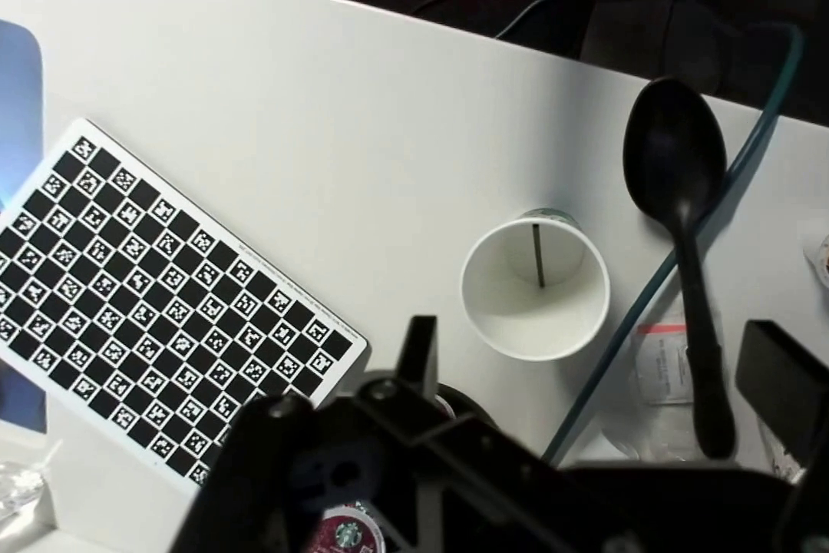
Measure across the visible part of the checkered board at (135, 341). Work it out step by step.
Actual size ≈ 19.9 cm
Opposite edges: (79, 413), (225, 228)
Size in pixels = √((225 - 79)² + (413 - 228)²) = 236 px
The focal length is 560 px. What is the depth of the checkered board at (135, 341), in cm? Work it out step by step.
Depth = focal length × actual size / size in pixels = 560 × 19.9 / 236 = 47.2 cm
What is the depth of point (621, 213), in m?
0.417
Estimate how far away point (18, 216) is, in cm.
46.3
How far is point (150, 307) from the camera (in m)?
0.471
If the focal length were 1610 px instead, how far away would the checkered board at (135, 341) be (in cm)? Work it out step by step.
Depth = focal length × actual size / size in pixels = 1610 × 19.9 / 236 = 135.8 cm
